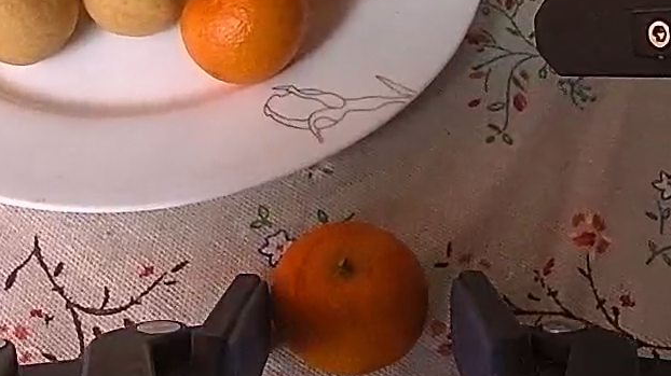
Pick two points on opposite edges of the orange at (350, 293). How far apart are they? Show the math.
Actual size: about 2.9 cm
Opposite edges: (350, 222), (350, 375)
Size in the image = 375 - 222 = 153 px
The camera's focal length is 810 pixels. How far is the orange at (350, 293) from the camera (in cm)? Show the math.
Distance = focal length * actual size / size in the image = 810 * 2.9 / 153 = 15.4 cm
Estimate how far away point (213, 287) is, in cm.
17.0
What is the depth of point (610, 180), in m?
0.201
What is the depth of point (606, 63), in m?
0.152
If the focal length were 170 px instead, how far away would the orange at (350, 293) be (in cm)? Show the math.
Distance = focal length * actual size / size in the image = 170 * 2.9 / 153 = 3.2 cm
